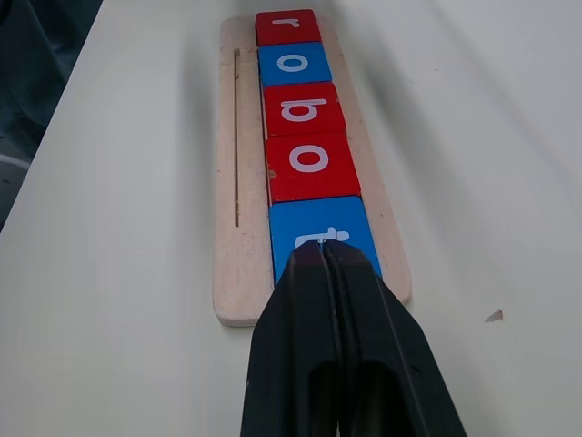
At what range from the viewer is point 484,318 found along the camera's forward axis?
0.383 feet

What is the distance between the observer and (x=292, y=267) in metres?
0.075

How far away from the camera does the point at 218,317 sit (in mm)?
113

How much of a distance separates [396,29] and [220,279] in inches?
7.09

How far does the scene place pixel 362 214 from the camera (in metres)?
0.120

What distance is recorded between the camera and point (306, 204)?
4.80 inches

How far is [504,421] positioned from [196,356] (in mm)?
91

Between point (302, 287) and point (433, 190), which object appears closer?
point (302, 287)

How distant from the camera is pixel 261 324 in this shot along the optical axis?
0.070m

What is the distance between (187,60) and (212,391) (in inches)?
6.52

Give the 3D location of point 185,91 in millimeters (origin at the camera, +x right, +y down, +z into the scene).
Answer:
(-51, -64, 179)

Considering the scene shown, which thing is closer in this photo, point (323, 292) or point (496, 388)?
point (323, 292)

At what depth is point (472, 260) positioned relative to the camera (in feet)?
0.422

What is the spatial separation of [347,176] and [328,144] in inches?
0.68

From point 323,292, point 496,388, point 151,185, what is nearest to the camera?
point 323,292

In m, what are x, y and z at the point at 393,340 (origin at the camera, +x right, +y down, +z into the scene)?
(0.019, 0.021, 0.062)

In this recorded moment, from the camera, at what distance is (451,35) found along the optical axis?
20.3cm

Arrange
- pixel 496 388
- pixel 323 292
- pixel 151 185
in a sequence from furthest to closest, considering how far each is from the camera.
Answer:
pixel 151 185
pixel 496 388
pixel 323 292

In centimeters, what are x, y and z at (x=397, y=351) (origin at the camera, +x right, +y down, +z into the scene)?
(1.9, 2.2, 6.0)

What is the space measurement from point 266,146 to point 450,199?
7.7cm

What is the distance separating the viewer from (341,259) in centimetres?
7.5

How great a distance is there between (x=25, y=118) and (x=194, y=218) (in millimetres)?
581

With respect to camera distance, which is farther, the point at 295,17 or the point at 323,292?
the point at 295,17
